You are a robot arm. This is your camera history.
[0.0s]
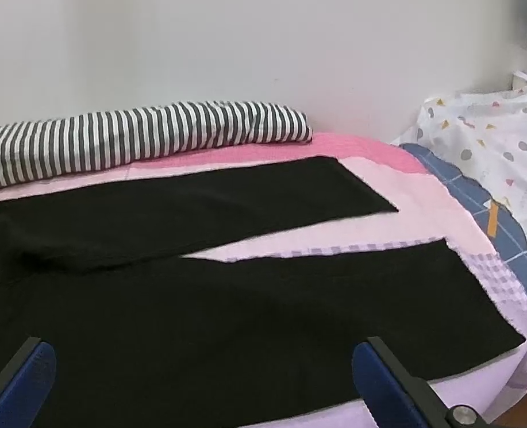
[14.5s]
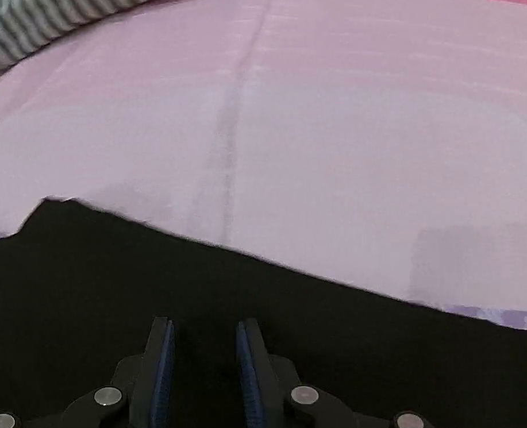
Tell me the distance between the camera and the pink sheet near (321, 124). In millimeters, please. 175 millimeters from the camera.
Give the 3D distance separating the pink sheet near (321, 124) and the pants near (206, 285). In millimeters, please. Roughly 98 millimeters in a straight line.
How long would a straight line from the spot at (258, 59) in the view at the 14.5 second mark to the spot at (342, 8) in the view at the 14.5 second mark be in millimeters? ~79 millimeters
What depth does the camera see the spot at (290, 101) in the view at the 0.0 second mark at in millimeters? 753 millimeters or so.
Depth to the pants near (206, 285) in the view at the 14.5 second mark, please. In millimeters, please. 137 millimeters or so.
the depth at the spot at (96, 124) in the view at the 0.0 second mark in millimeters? 545 millimeters from the camera.
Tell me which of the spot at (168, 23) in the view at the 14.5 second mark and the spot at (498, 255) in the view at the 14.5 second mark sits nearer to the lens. It looks like the spot at (498, 255) in the view at the 14.5 second mark is nearer.
